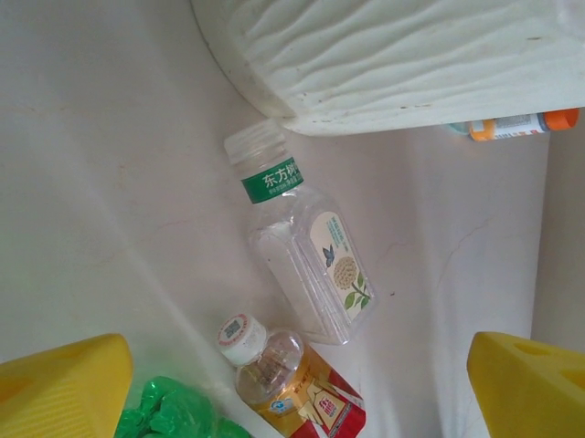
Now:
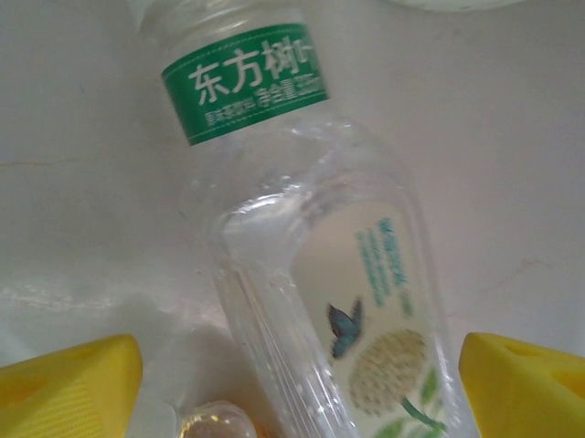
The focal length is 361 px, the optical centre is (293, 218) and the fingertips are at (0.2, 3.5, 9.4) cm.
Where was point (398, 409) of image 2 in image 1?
[351, 287]
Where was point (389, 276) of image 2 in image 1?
[338, 236]
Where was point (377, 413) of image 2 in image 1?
[345, 289]
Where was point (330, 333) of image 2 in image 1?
[324, 257]
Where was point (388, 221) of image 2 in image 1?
[334, 217]
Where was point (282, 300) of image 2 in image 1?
[308, 247]
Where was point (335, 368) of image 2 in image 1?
[328, 270]
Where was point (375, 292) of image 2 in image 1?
[335, 242]
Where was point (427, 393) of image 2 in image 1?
[359, 282]
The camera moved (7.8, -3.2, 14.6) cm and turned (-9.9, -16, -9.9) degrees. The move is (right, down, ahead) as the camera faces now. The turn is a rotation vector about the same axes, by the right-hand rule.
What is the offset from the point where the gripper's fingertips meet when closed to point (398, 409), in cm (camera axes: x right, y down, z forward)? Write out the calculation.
Same point in image 1: (351, 287)
Lens distortion: small
Corrected for the turn = (351, 287) rotated by (9.9, 16, 9.9) degrees = (451, 245)
Parallax in y = 245 - 409 = -164 px
Pixels from centre = 245 - 218 = 27 px
Depth = (focal length * move down - pixels from centre * move ahead) / parallax = (361 * (-3.2) - 27 * 14.6) / (-164) = (-1155.2 - 394.2) / (-164) = -1549.4 / (-164) = 9.4 cm
Right of the camera = (x - centre x) * depth / focal length = (398 - 293) * 9.4 / 361 = 2.7 cm
Down from the camera = (y - centre y) * depth / focal length = (409 - 218) * 9.4 / 361 = 5.0 cm
Offset = (right, down, depth) - fingertips = (2.7, 5.0, 9.4) - (0.2, 3.5, 9.4) = (2.5, 1.5, 0.0) cm
Would the fingertips close on that exact spot? maybe
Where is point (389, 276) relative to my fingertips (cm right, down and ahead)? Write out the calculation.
Same point in image 1: (338, 236)
Lens distortion: small
Corrected for the turn = (338, 236) rotated by (9.9, 16, 9.9) degrees = (449, 190)
Parallax in y = 190 - 276 = -86 px
Pixels from centre = 190 - 218 = -28 px
Depth = (focal length * move down - pixels from centre * move ahead) / parallax = (361 * (-3.2) - (-28) * 14.6) / (-86) = (-1155.2 - (-408.8)) / (-86) = -746.4 / (-86) = 8.7 cm
Right of the camera = (x - centre x) * depth / focal length = (389 - 293) * 8.7 / 361 = 2.3 cm
Down from the camera = (y - centre y) * depth / focal length = (276 - 218) * 8.7 / 361 = 1.4 cm
Offset = (right, down, depth) - fingertips = (2.3, 1.4, 8.7) - (0.2, 3.5, 9.4) = (2.1, -2.1, -0.7) cm
Would the fingertips close on that exact spot? no
